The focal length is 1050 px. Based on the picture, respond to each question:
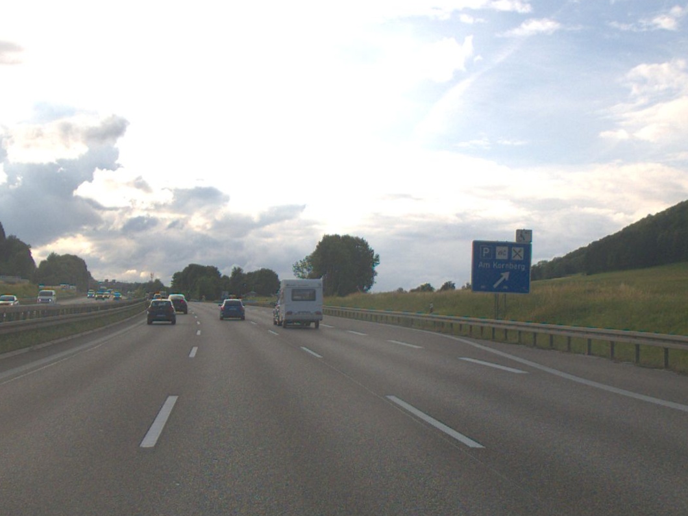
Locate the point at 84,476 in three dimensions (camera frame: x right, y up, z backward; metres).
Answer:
(-2.28, -1.83, -9.04)

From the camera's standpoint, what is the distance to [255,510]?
24.9 ft

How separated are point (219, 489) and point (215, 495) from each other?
39 centimetres

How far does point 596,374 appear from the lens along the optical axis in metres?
22.4

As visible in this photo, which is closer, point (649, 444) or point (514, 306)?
point (649, 444)

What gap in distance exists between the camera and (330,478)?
29.9 feet

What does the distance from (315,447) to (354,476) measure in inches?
59.3

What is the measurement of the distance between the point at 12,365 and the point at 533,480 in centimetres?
1764

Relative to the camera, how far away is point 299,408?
15.0 m

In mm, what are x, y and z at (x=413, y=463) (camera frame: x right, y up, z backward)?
(655, -1862, -9981)

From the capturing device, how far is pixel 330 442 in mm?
11266

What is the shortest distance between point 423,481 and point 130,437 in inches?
159

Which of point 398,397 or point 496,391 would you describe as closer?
point 398,397

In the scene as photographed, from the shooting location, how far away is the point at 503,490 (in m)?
8.53

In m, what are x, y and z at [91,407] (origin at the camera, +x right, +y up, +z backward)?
(-3.61, -2.04, -14.75)

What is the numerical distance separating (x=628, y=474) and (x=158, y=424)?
589cm

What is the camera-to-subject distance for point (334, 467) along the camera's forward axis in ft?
31.6

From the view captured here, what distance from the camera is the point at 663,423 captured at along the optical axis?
13.4 metres

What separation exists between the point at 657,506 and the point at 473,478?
1.69 metres

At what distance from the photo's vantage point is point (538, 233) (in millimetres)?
54372

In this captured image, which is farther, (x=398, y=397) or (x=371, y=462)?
(x=398, y=397)

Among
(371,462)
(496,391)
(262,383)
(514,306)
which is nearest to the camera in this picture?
(371,462)

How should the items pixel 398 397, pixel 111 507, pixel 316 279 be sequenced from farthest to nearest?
1. pixel 316 279
2. pixel 398 397
3. pixel 111 507
